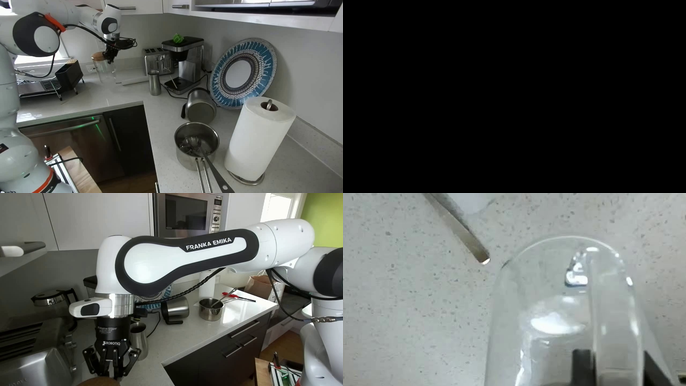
What's the 3D distance the spot at [654, 310] to the spot at [574, 365]? Tell me briefly.
Answer:
Somewhere around 299 mm.
I want to know how far the spot at [433, 364] is from the camera. Answer in a sentence.
Answer:
It's roughly 486 mm from the lens.
Is the camera more than 800 mm away from the spot at [574, 208]?
Answer:
no
